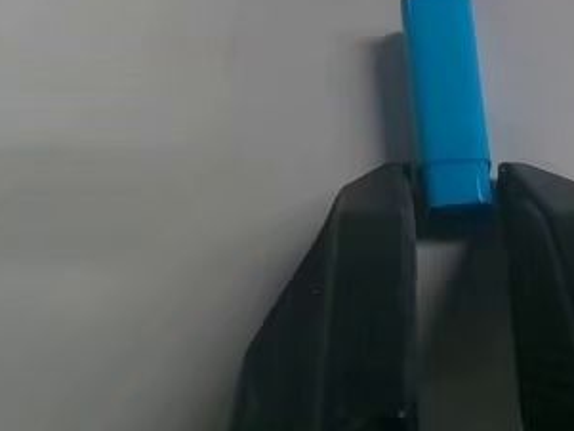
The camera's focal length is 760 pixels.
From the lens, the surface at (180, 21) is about 4.5 inches away.
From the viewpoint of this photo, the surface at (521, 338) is 3.0 inches away.
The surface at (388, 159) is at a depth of 4.0 inches.
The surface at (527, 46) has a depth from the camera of 4.0 inches.
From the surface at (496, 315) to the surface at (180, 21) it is 2.5 inches.
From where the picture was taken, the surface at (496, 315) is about 3.7 inches away.
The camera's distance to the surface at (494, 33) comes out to 4.1 inches.
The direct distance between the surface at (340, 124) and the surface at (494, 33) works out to 1.0 inches.
